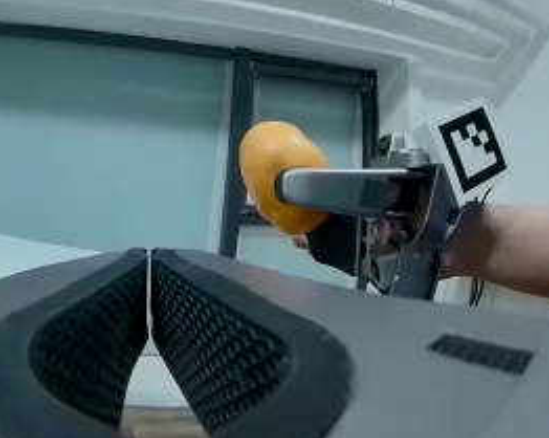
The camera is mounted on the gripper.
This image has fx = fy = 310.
the surface at (183, 149) depth estimate ... 5.5 feet
estimated depth of the surface at (252, 38) ... 4.9 feet
closer to viewer the surface at (363, 114) vs the surface at (80, 227) ... the surface at (80, 227)
nearest pick (the surface at (384, 212), the surface at (183, 208)) ... the surface at (384, 212)
the surface at (206, 151) distance from viewpoint ... 5.7 feet
Distance (the surface at (80, 227), the surface at (206, 151)) ... 2.7 feet
